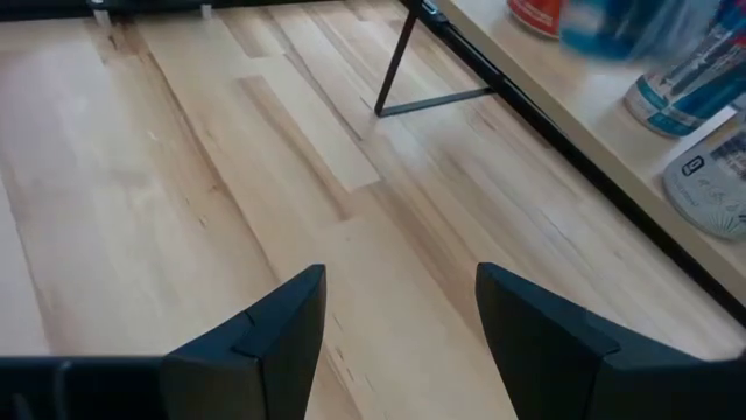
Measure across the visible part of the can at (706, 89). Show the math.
Physical size ≈ 4.0 cm
Endpoints: (685, 60), (721, 109)
Size in the image = √((721 − 685)² + (109 − 60)²) = 61 px
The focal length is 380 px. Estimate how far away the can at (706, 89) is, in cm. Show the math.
Distance = focal length × physical size / size in the image = 380 × 4.0 / 61 = 24.9 cm
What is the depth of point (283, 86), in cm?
41.1
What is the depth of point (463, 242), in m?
0.354
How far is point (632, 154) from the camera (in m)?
0.240
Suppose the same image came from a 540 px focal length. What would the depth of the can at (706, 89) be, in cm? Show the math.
Distance = focal length × physical size / size in the image = 540 × 4.0 / 61 = 35.4 cm
